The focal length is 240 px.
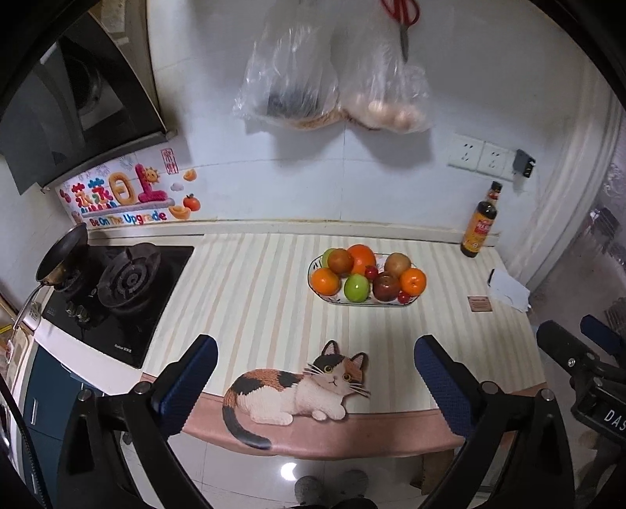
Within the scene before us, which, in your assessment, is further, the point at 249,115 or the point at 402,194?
the point at 402,194

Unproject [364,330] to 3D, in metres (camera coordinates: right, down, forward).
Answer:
(0.106, 0.137, 0.493)

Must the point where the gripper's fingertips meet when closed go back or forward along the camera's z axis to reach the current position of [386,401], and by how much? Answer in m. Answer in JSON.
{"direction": "forward", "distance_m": 0.256}

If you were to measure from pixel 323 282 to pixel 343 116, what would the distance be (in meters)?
0.355

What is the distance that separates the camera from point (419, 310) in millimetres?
521

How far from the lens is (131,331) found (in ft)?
1.553

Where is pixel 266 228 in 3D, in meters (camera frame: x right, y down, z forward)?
(-0.143, -0.111, 0.697)

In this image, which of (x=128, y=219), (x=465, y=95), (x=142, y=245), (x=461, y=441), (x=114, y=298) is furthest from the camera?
(x=128, y=219)

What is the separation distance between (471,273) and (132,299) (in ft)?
3.150

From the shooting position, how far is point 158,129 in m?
0.387

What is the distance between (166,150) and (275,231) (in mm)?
406

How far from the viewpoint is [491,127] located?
0.393m

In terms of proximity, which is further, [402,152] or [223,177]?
[223,177]

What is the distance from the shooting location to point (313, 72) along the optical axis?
311mm

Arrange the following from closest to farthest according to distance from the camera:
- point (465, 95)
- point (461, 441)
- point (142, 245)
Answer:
point (461, 441)
point (465, 95)
point (142, 245)

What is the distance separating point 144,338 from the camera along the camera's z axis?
1.526 feet

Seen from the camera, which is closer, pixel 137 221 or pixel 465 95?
pixel 465 95

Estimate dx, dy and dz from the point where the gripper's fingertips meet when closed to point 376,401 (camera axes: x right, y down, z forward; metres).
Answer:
(0.115, 0.218, 0.259)

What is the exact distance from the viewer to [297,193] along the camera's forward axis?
2.021 feet

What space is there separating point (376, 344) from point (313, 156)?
44.9cm

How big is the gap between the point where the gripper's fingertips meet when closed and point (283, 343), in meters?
0.375

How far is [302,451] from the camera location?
1.083 feet

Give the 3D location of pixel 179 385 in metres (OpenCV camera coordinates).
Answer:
(-0.051, 0.045, 0.073)

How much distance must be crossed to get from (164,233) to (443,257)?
915mm

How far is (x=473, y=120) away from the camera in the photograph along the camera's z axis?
15.62 inches

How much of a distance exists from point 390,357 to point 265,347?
10.16 inches

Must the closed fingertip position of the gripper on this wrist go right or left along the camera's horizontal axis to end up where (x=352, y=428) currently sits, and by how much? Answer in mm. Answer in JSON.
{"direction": "right", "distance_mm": 68}
